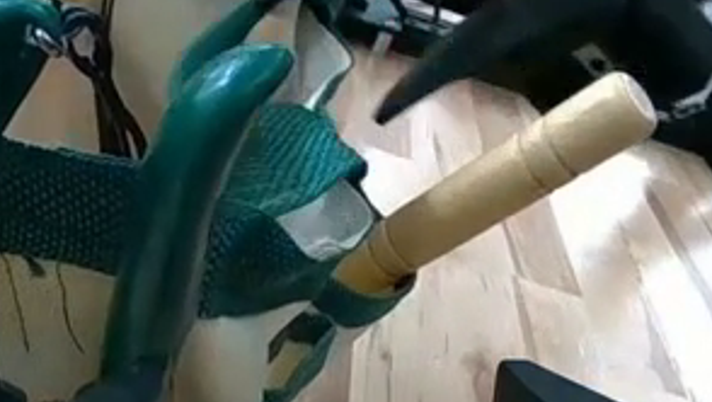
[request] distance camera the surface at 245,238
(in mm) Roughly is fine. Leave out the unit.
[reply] 136
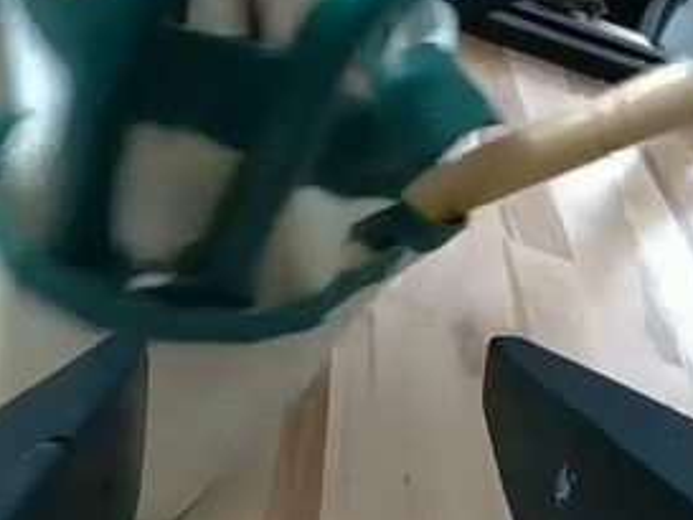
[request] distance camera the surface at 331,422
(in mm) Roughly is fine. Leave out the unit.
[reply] 309
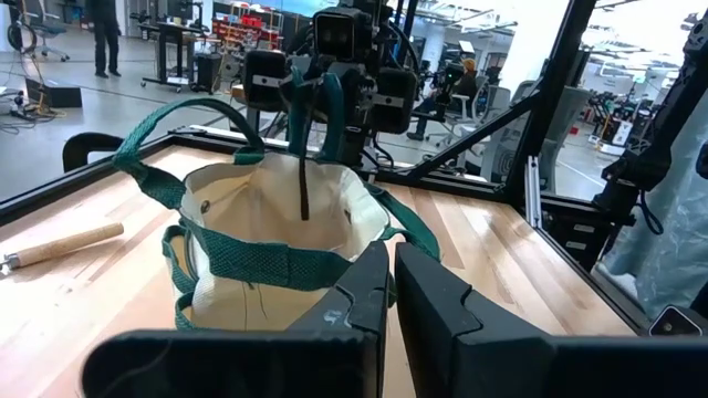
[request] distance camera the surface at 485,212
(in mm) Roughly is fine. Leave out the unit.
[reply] 718
